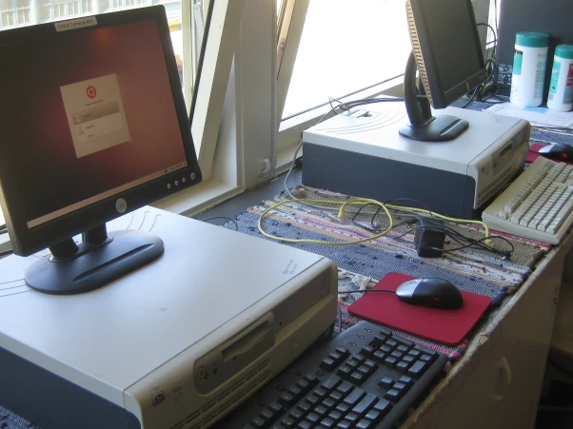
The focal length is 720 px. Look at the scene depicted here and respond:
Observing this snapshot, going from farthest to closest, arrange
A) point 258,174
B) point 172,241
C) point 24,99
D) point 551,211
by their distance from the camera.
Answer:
point 258,174 → point 551,211 → point 172,241 → point 24,99

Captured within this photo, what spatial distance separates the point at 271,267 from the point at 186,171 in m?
0.24

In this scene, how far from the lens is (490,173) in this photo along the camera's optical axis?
1.56 m

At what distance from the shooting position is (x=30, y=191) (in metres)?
0.95

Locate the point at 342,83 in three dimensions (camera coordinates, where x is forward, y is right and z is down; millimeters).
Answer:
(2546, 198, -467)

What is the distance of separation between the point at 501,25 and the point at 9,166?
1.95 meters

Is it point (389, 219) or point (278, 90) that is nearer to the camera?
point (389, 219)

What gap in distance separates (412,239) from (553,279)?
33 centimetres

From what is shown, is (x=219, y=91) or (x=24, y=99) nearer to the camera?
(x=24, y=99)

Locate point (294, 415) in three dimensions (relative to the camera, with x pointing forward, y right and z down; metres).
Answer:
(0.93, 0.01, 0.26)

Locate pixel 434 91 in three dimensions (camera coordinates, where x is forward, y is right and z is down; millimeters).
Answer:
(1557, 323, -268)

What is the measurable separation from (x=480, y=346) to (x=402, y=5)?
6.83 feet

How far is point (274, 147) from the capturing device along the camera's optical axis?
1.87 meters

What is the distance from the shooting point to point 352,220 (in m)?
1.59

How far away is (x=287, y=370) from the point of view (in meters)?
1.03

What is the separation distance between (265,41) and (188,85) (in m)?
0.21

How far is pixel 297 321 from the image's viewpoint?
1029 mm

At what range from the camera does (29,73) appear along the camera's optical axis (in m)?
0.93

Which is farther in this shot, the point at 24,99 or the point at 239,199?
the point at 239,199

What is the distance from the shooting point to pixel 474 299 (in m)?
1.27

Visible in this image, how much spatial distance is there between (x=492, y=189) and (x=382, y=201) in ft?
0.81

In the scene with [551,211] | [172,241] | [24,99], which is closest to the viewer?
[24,99]

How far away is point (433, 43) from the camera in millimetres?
1564
